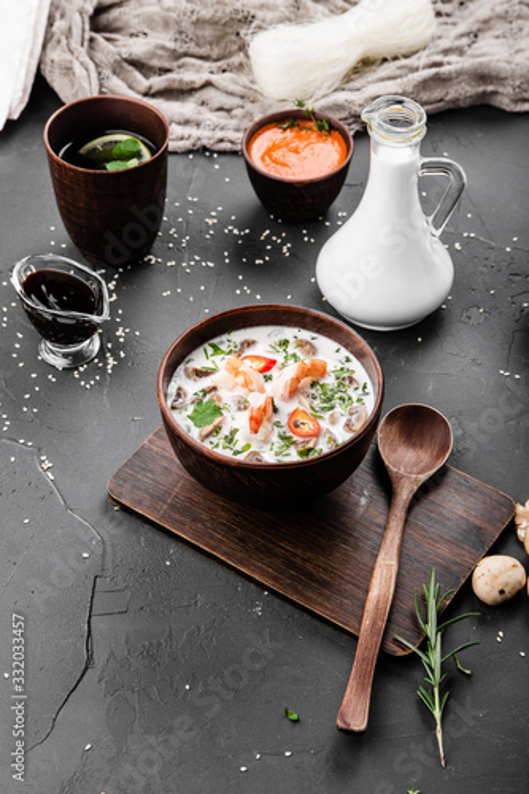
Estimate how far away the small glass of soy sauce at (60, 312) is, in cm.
226.0
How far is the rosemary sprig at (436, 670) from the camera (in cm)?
169.1
